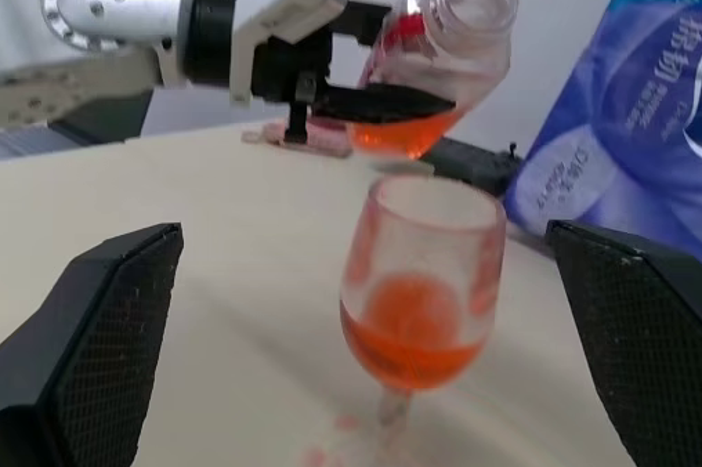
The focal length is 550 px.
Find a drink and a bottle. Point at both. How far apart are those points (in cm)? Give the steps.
Drink: pixel (402, 340), depth ≈ 22.1 cm
Bottle: pixel (445, 37), depth ≈ 23.6 cm
Difference in the image plane ≈ 12.9 cm
Depth difference = 23.6 − 22.1 = 1.5 cm
Total distance = √(difference in the image plane² + depth difference²) = √(12.9² + 1.5²) = 13.0 cm
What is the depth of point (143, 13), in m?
0.243
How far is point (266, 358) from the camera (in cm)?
37.7
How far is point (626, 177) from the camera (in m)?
0.493
